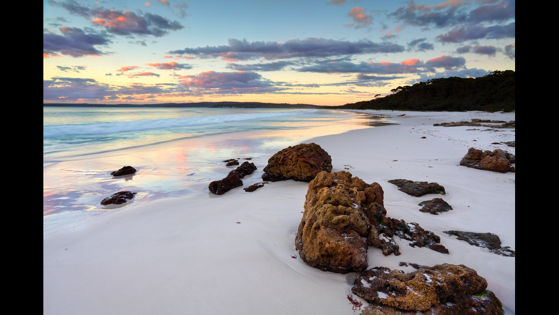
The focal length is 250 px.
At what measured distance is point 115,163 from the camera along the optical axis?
8.36m

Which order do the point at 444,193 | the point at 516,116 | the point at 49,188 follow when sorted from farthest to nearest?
the point at 49,188 → the point at 444,193 → the point at 516,116

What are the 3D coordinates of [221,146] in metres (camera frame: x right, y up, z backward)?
(-2.86, 0.56, -12.16)

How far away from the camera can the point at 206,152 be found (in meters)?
10.4

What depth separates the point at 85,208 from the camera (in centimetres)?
449

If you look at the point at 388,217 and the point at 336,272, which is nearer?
the point at 336,272

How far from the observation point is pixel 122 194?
4891 mm

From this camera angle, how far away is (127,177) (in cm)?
648

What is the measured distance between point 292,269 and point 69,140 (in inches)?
701

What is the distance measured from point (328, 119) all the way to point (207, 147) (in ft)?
84.6

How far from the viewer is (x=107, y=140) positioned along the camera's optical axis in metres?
15.6

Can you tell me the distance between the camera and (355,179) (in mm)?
3508

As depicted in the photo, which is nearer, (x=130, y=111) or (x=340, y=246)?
(x=340, y=246)

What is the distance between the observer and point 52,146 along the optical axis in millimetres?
12750

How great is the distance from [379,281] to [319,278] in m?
0.52

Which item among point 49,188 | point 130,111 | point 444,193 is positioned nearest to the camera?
point 444,193

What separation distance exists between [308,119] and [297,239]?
36.8 m

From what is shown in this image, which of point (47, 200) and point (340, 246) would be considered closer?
point (340, 246)

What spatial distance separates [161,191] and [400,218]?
4.65m

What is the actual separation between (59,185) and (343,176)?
656cm

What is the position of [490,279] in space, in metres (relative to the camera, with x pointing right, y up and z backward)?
(1.87, -1.08, -2.20)

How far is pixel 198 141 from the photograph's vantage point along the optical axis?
14.2 metres

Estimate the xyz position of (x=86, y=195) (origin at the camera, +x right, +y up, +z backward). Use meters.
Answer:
(-3.99, -0.79, -5.15)
